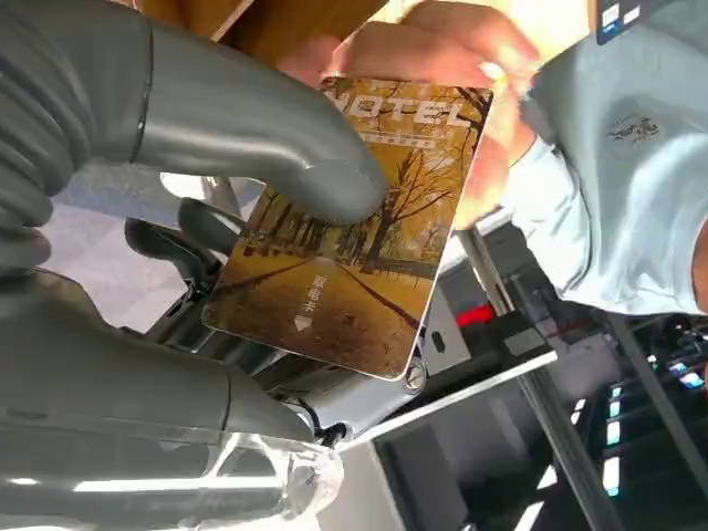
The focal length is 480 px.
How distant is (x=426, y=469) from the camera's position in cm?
388.3

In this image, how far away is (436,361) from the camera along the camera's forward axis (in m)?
1.006

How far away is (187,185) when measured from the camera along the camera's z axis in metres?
1.760

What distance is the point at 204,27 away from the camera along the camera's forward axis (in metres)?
0.207

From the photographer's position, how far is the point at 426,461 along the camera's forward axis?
3.900 m

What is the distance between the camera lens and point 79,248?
1894 millimetres
